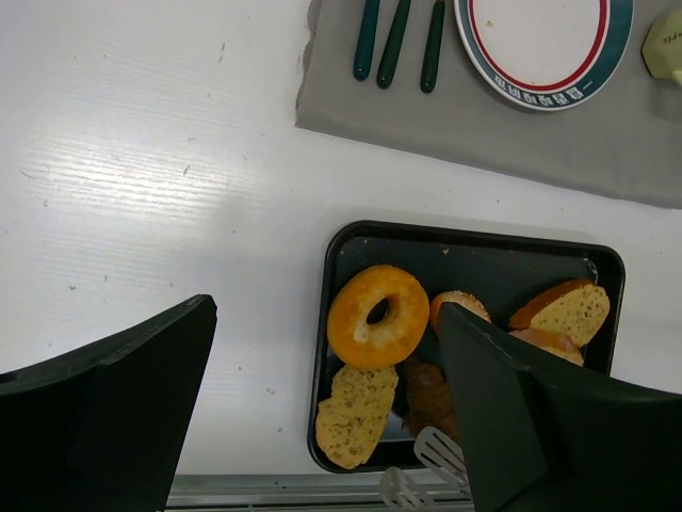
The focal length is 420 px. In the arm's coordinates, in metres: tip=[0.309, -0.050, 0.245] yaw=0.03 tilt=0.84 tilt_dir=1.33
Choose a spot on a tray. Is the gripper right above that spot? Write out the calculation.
Tray: at (503, 269)
Where the gripper would land: (261, 258)
Error right in the image ≈ 0.251 m
Error up in the image ≈ -0.016 m
Image right, in the arm's axes = (cos(yaw), sin(yaw)) = (cos(0.03), sin(0.03)) = (1.000, 0.030)
Image up, in the arm's axes = (-sin(yaw), cos(yaw)) = (-0.030, 1.000)
Move = error right × image right + error up × image up = 0.251 × (1.000, 0.030) + (-0.016) × (-0.030, 1.000) = (0.251, -0.008) m
Goal = tip + move = (0.309, -0.050) + (0.251, -0.008) = (0.560, -0.058) m
Length of the move = √(0.251² + (-0.008)²) = 0.251 m
Lined up (within 0.02 m)? 0.251 ≥ 0.02, so no
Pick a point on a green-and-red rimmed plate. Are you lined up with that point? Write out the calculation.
Green-and-red rimmed plate: at (548, 53)
Where the gripper would land: (261, 258)
Error right in the image ≈ 0.280 m
Error up in the image ≈ 0.201 m
Image right, in the arm's axes = (cos(yaw), sin(yaw)) = (cos(0.03), sin(0.03)) = (1.000, 0.030)
Image up, in the arm's axes = (-sin(yaw), cos(yaw)) = (-0.030, 1.000)
Move = error right × image right + error up × image up = 0.280 × (1.000, 0.030) + 0.201 × (-0.030, 1.000) = (0.274, 0.209) m
Goal = tip + move = (0.309, -0.050) + (0.274, 0.209) = (0.583, 0.159) m
Length of the move = √(0.274² + 0.209²) = 0.345 m
Lined up (within 0.02 m)? 0.345 ≥ 0.02, so no
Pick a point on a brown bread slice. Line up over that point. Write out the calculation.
Brown bread slice: at (573, 308)
Where the gripper would land: (261, 258)
Error right in the image ≈ 0.324 m
Error up in the image ≈ -0.058 m
Image right, in the arm's axes = (cos(yaw), sin(yaw)) = (cos(0.03), sin(0.03)) = (1.000, 0.030)
Image up, in the arm's axes = (-sin(yaw), cos(yaw)) = (-0.030, 1.000)
Move = error right × image right + error up × image up = 0.324 × (1.000, 0.030) + (-0.058) × (-0.030, 1.000) = (0.326, -0.048) m
Goal = tip + move = (0.309, -0.050) + (0.326, -0.048) = (0.635, -0.098) m
Length of the move = √(0.326² + (-0.048)²) = 0.330 m
Lined up already (within 0.02 m)? 0.330 ≥ 0.02, so no
